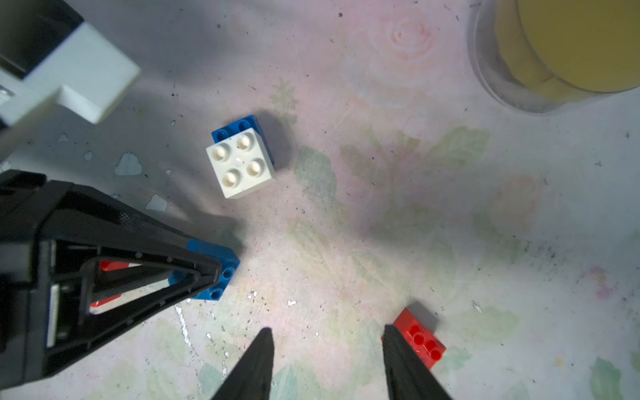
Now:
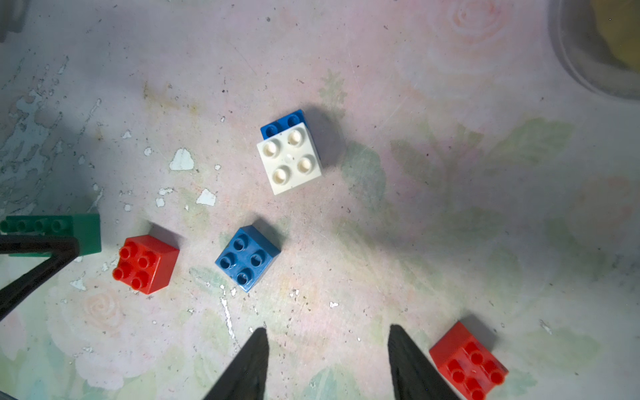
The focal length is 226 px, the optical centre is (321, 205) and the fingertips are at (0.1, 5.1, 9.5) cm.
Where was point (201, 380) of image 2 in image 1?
[155, 394]
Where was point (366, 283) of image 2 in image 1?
[322, 280]
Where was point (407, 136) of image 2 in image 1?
[354, 141]
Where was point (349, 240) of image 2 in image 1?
[305, 239]
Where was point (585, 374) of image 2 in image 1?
[509, 344]
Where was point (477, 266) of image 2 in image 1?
[419, 257]
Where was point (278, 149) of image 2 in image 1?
[227, 153]
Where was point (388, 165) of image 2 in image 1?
[338, 168]
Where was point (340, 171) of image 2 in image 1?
[294, 174]
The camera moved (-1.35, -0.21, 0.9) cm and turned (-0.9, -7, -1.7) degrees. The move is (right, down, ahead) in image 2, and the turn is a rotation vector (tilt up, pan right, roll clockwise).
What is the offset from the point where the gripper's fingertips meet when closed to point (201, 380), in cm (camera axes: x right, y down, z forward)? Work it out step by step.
Match in image 1: (155, 394)
Lens distortion: small
Without the rotation = (155, 394) rotated by (0.9, 7, 1.7) degrees = (191, 370)
Disparity in x = 191 - 201 = -10 px
Pixels from centre = 191 - 321 = -130 px
Depth = (focal length * move right - pixels from centre * move ahead) / disparity = (226 * (-1.35) - (-130) * 0.9) / (-10) = (-305.1 - (-117)) / (-10) = -188.1 / (-10) = 18.8 cm
Right of the camera ~ -10.1 cm
Down from the camera ~ 13.6 cm
From the fingertips = (right, down, depth) - fingertips = (-10.1, 13.6, 18.8) - (0.1, 5.1, 9.5) = (-10.2, 8.5, 9.3) cm
Would the fingertips close on that exact spot? no
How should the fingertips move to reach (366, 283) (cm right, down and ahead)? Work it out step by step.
Match in image 1: (322, 280)
Lens distortion: small
Without the rotation = (322, 280) rotated by (0.9, 7, 1.7) degrees = (347, 277)
Disparity in x = 347 - 366 = -19 px
Pixels from centre = 347 - 321 = 26 px
Depth = (focal length * move right - pixels from centre * move ahead) / disparity = (226 * (-1.35) - 26 * 0.9) / (-19) = (-305.1 - 23.4) / (-19) = -328.5 / (-19) = 17.3 cm
Right of the camera ~ 3.5 cm
Down from the camera ~ 5.6 cm
From the fingertips = (right, down, depth) - fingertips = (3.5, 5.6, 17.3) - (0.1, 5.1, 9.5) = (3.4, 0.5, 7.8) cm
Would the fingertips close on that exact spot? no
